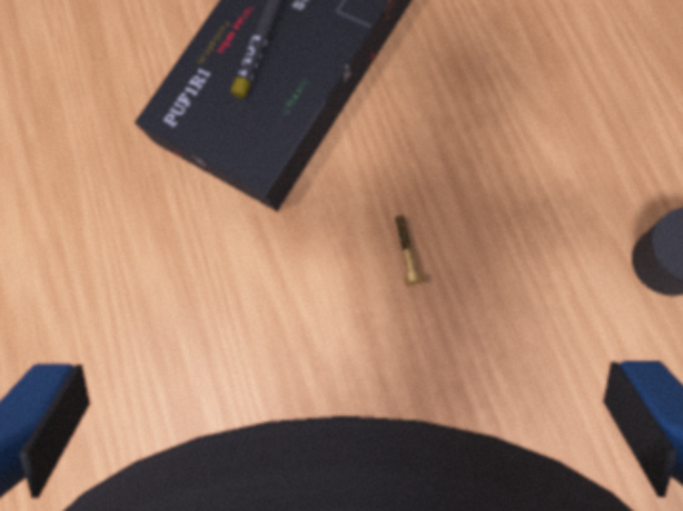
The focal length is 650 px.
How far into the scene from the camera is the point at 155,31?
17.25 inches

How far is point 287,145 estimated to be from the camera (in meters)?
0.369

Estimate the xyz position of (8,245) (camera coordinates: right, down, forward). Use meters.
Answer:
(-0.212, -0.007, 0.413)

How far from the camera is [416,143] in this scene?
393 millimetres

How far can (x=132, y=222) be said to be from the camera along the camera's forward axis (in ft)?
1.331

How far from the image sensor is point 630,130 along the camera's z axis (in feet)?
1.238

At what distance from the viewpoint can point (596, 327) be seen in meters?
0.354

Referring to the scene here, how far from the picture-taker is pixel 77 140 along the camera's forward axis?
1.396ft

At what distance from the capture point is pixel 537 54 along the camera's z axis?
397 millimetres

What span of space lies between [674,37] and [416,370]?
9.84 inches

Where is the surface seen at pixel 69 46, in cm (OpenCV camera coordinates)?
(-18.8, -14.4, 44.5)

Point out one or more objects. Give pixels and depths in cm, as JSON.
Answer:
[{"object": "box", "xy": [298, 56], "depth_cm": 38.2}, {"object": "pen", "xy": [262, 31], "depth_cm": 37.9}, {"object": "bolt", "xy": [409, 254], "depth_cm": 36.8}]
